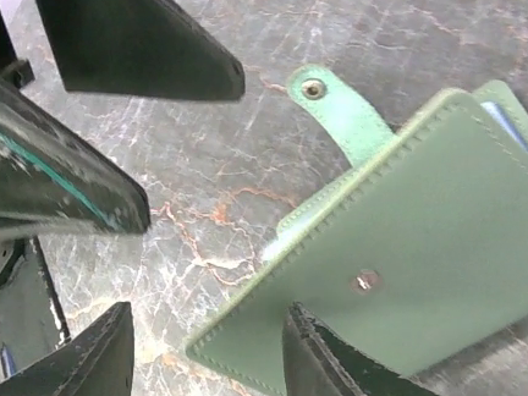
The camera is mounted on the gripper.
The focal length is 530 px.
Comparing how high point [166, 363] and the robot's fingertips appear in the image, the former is lower.
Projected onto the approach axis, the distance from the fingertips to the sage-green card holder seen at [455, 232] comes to 0.008 m.
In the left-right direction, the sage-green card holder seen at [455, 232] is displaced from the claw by 0.064 m to the right.
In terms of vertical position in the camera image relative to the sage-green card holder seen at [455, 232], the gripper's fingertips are further down.
